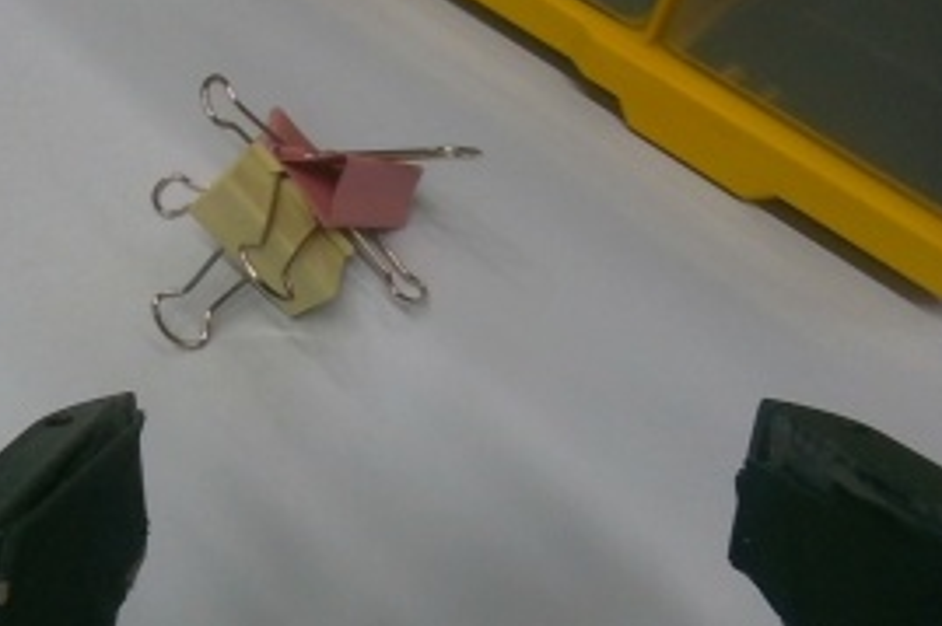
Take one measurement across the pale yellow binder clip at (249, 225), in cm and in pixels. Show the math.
Real size ≈ 8.6 cm
Opposite edges: (151, 197), (413, 273)
Size in pixels = √((413 − 151)² + (273 − 197)²) = 273 px
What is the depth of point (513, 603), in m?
0.182
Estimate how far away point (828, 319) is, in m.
0.237
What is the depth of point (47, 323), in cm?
21.1
